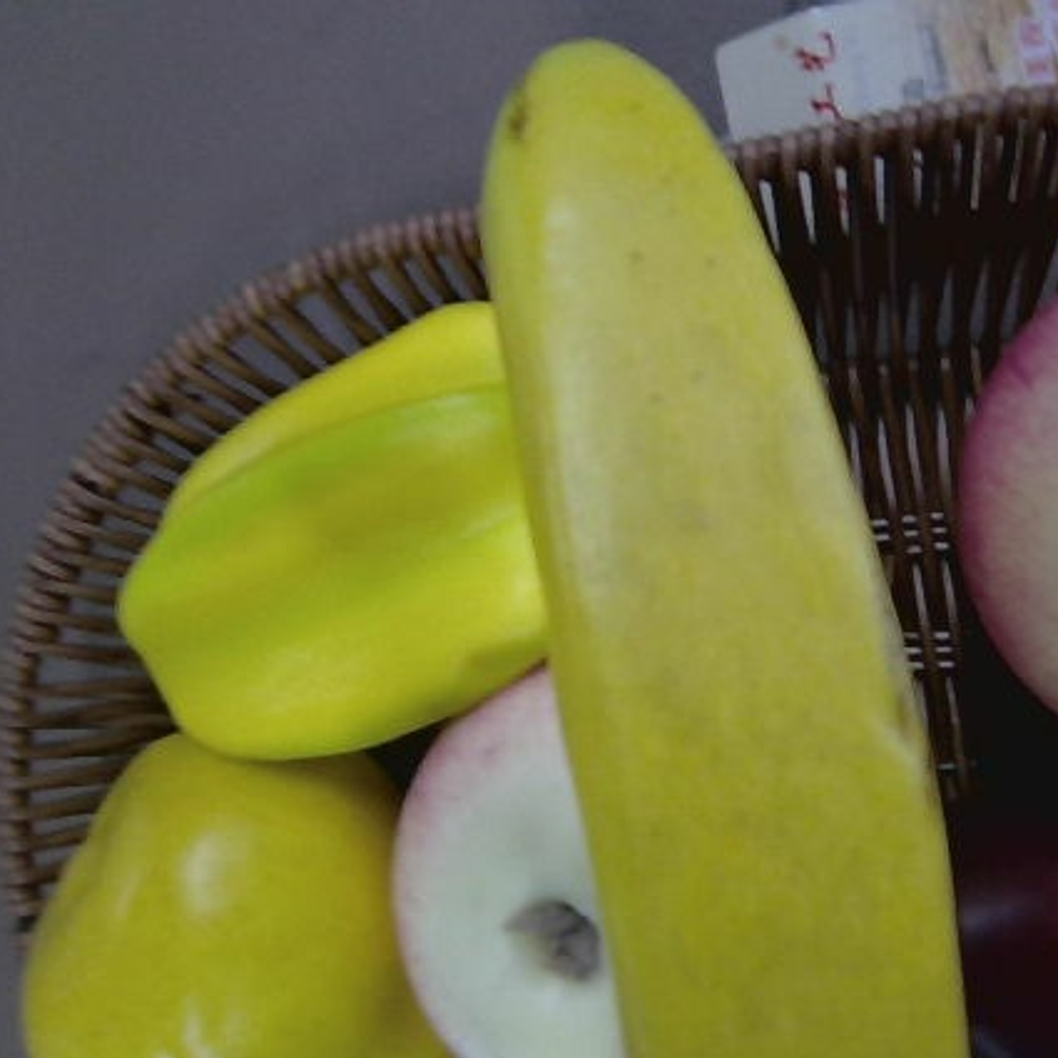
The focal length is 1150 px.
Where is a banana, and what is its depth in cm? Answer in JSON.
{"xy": [748, 745], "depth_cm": 12.1}
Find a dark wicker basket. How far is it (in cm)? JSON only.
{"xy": [924, 225], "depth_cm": 19.8}
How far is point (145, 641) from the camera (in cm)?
19.9
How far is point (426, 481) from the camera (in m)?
0.177
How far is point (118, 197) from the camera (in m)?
0.260
